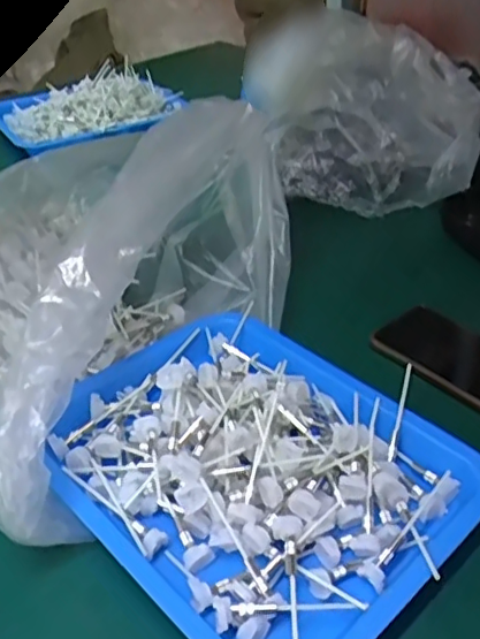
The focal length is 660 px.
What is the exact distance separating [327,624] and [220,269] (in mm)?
339

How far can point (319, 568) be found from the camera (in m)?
0.391

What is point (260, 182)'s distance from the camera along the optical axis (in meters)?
0.620

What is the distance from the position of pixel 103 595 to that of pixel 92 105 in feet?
2.648

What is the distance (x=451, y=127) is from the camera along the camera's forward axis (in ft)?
2.677

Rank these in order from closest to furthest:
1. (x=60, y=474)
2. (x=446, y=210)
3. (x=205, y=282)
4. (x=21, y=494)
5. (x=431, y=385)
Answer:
(x=21, y=494), (x=60, y=474), (x=431, y=385), (x=205, y=282), (x=446, y=210)

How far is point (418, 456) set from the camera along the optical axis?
46.6cm

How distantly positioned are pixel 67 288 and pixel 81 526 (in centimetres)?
15.4

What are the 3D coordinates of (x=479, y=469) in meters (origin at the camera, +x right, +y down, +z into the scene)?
(0.161, 0.101, 0.435)

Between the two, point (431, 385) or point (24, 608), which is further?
point (431, 385)

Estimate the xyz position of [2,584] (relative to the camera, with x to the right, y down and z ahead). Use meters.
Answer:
(-0.151, 0.168, 0.418)

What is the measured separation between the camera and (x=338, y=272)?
0.808 metres

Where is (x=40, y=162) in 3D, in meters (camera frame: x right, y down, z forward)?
(-0.196, -0.154, 0.656)

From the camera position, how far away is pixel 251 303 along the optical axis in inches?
23.14

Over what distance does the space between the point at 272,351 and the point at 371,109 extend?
0.399m

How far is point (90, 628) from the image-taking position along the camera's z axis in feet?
1.279

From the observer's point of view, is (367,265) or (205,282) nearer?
(205,282)

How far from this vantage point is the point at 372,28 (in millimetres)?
822

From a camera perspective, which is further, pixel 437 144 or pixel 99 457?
pixel 437 144

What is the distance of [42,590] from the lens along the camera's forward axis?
413mm

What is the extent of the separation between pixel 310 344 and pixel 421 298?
0.152 m

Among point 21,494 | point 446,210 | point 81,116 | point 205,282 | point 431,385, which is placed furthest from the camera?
point 81,116

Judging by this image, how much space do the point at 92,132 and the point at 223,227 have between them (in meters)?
0.440
